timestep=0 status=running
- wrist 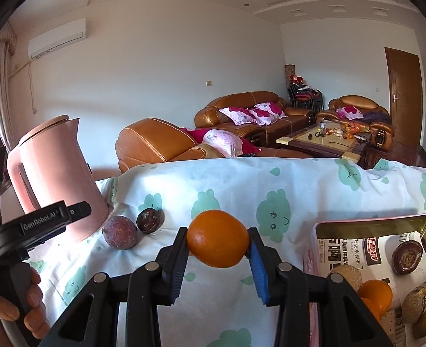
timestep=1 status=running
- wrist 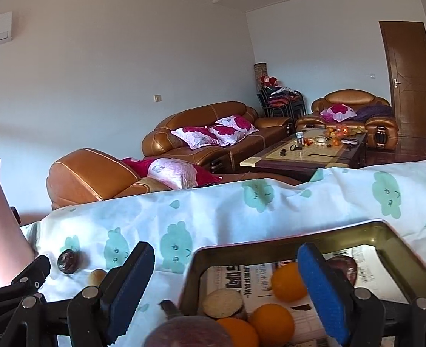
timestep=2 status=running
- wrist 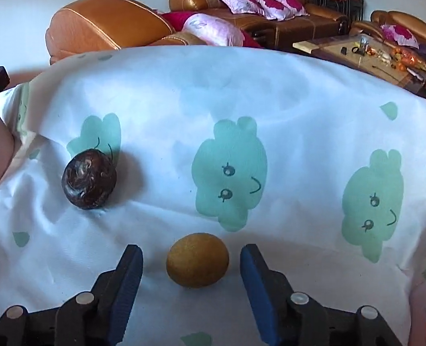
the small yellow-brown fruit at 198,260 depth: 10.5 cm
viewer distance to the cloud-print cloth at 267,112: 13.7 cm
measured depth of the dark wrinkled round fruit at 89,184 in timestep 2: 13.4 cm
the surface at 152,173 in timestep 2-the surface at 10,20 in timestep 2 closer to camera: The surface at 152,173 in timestep 2
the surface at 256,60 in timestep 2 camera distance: 14.8 cm
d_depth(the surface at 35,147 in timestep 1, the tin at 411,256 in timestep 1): 161.7 cm
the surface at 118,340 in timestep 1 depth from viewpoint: 16.6 cm
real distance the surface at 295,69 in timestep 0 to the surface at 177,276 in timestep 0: 488.9 cm
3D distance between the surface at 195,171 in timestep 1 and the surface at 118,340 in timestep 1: 132.8 cm
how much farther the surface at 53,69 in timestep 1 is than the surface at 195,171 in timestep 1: 31.3 cm
